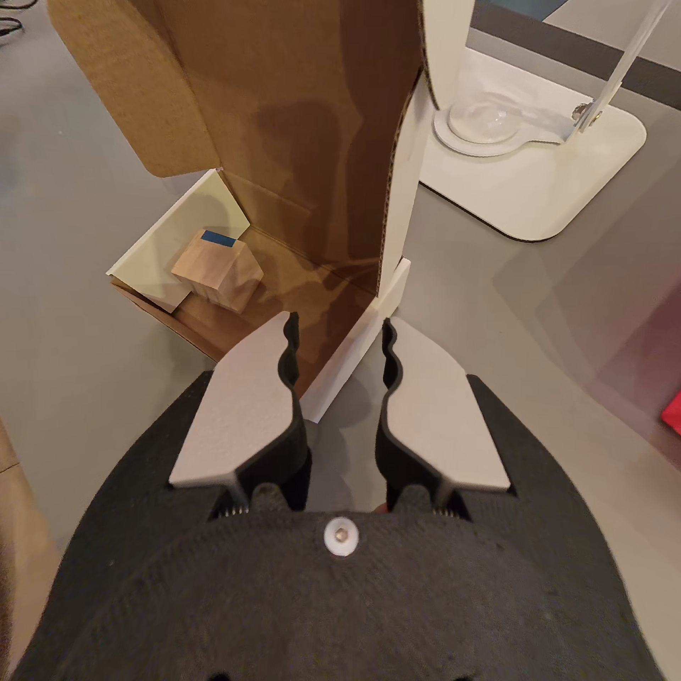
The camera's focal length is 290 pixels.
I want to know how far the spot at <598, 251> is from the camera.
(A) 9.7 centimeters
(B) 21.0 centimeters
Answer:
B
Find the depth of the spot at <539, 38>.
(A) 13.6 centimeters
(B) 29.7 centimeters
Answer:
B
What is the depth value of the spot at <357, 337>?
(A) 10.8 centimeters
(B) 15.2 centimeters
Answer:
B
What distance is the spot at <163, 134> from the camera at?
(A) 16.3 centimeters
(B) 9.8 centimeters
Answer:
A
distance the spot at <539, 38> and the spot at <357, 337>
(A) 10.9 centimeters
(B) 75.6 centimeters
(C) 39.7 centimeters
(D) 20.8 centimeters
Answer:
C
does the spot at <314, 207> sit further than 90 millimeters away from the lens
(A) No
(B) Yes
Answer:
B
